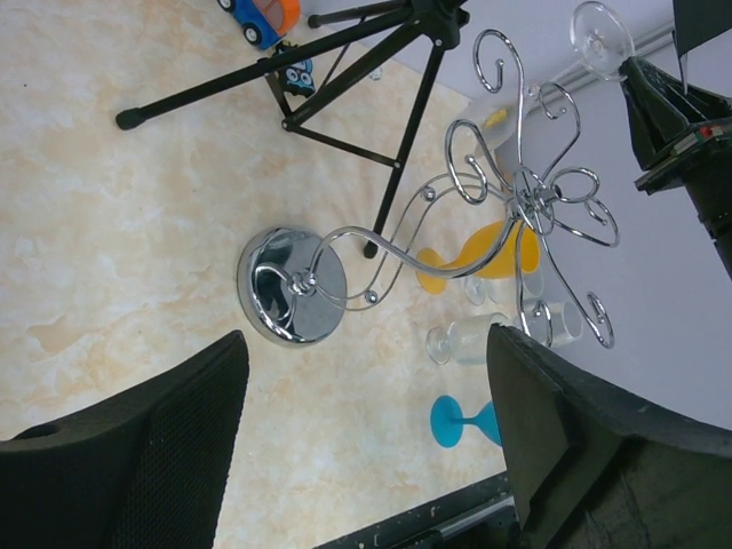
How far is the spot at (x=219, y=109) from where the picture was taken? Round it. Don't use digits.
Fifty-nine centimetres.
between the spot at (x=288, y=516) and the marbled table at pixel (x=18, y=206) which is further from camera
The spot at (x=288, y=516).
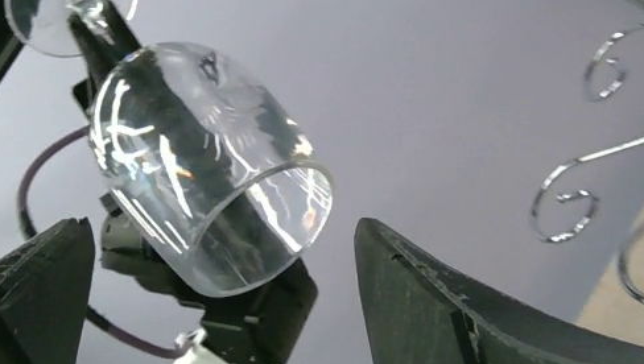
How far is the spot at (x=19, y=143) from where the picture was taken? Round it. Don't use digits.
Eighty-five centimetres.
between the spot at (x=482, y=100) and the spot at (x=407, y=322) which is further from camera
The spot at (x=482, y=100).
